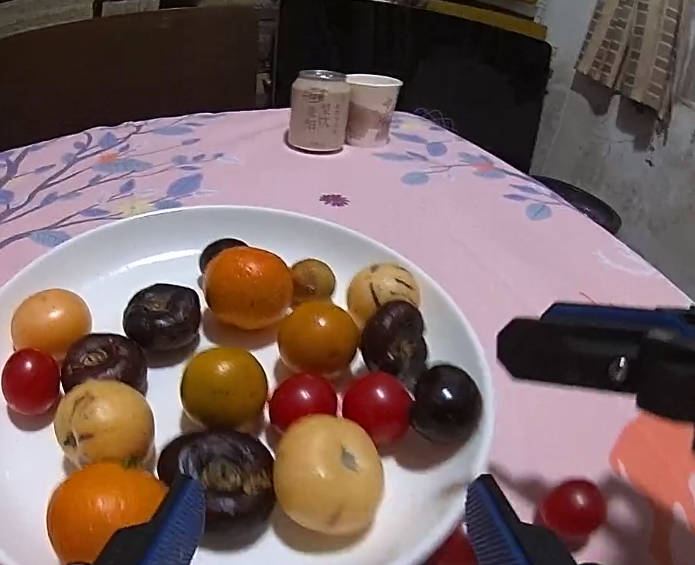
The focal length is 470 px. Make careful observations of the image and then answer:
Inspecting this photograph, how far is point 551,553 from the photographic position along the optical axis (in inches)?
2.97

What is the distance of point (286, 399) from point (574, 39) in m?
1.828

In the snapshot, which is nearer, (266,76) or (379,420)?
(379,420)

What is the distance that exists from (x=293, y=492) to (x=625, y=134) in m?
1.673

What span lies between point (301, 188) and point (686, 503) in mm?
394

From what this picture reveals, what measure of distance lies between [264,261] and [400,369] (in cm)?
8.5

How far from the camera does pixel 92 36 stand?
0.994 metres

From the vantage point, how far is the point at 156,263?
0.277 metres

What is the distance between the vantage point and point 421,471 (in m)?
0.181

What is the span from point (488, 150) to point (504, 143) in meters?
0.084

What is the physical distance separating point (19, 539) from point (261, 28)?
1371 millimetres

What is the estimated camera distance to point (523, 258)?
37.9 centimetres

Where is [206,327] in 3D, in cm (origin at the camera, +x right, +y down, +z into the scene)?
(-7.6, 2.3, 24.4)

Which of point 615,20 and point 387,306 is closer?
point 387,306

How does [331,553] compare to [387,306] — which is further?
[387,306]

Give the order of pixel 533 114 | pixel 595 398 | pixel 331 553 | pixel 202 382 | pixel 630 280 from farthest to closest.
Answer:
pixel 533 114 → pixel 630 280 → pixel 595 398 → pixel 202 382 → pixel 331 553

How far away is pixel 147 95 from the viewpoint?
1.139 metres

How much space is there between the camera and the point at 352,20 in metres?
1.186

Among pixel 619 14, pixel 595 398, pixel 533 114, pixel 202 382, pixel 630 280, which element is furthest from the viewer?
pixel 533 114

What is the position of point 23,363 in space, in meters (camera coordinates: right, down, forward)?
(-0.142, 0.029, 0.168)

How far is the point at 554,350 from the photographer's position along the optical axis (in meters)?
0.118

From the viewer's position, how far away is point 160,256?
0.921 feet

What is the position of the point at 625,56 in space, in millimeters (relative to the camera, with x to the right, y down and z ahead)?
(875, -768, 1191)
